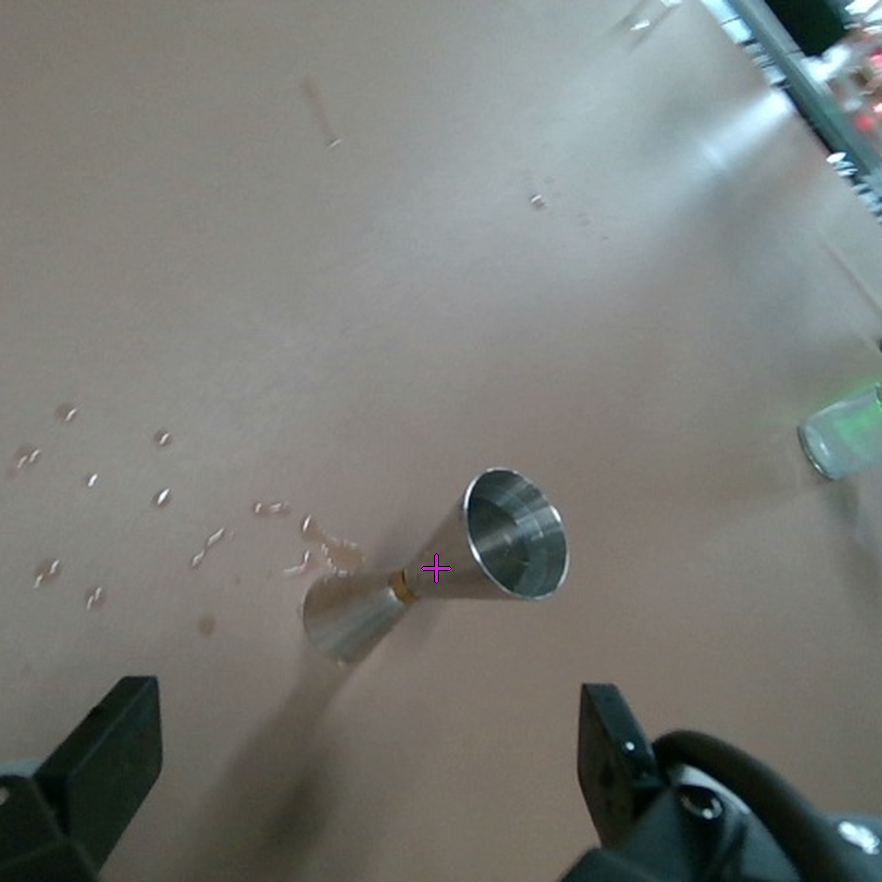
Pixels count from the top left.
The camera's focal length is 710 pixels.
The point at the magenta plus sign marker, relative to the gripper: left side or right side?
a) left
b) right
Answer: b) right
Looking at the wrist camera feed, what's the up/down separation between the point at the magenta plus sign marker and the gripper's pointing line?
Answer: up by 0.7 cm
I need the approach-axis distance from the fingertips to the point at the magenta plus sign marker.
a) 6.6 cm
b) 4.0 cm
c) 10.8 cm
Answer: c) 10.8 cm
